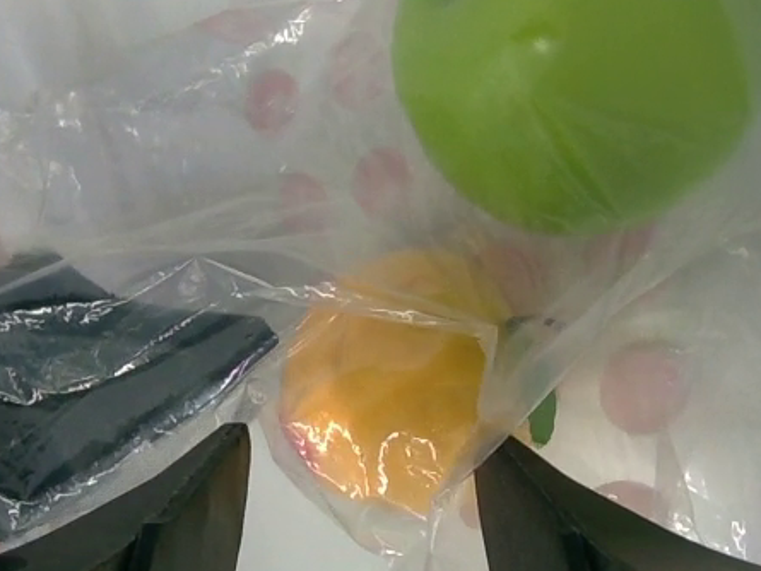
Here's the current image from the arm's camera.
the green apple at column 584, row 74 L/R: right
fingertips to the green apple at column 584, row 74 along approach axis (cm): 7.9
